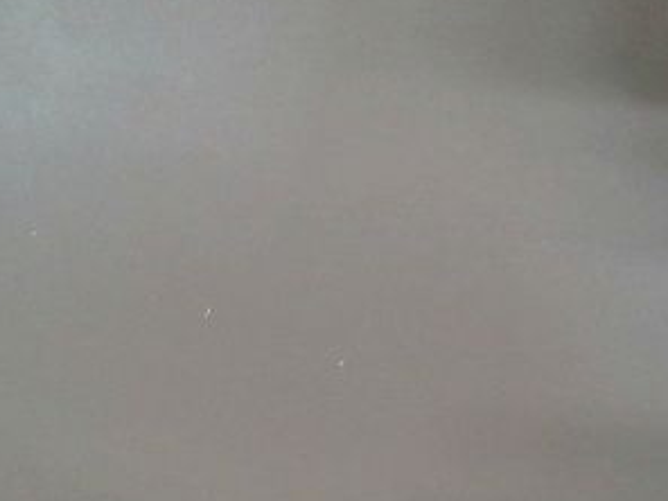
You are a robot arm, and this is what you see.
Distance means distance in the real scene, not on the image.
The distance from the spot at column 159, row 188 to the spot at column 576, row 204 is 0.28 m.
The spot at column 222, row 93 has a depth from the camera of 0.59 m.
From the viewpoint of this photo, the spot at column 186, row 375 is 0.61 m away.
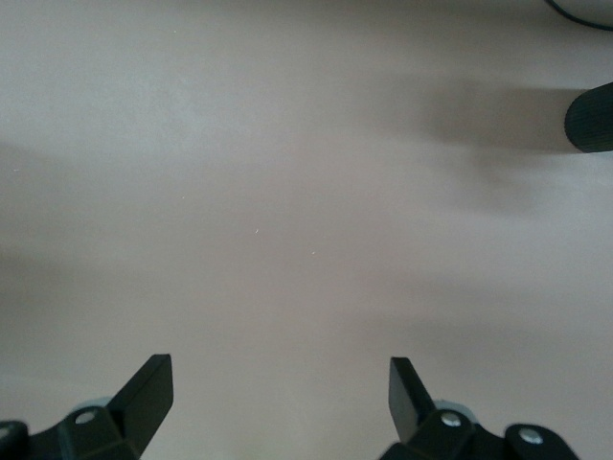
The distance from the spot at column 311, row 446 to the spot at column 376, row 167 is 0.50 m.
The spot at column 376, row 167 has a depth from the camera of 0.59 m.
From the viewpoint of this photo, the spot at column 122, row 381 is 0.65 m away.
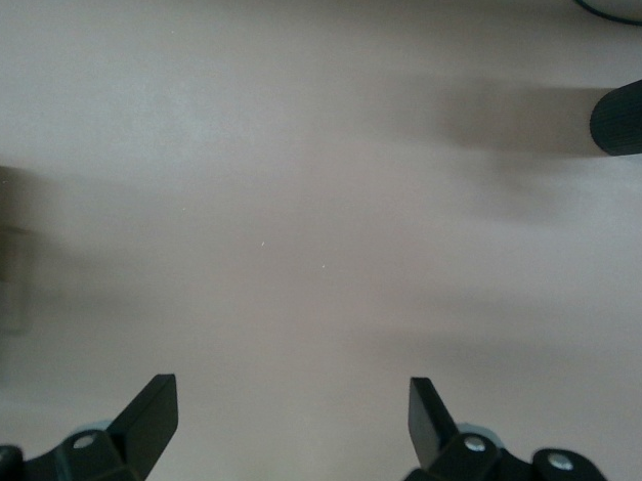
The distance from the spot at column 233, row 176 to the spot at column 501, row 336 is 0.48 m.
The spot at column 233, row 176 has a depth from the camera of 0.59 m.
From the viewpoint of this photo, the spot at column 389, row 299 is 0.61 m away.
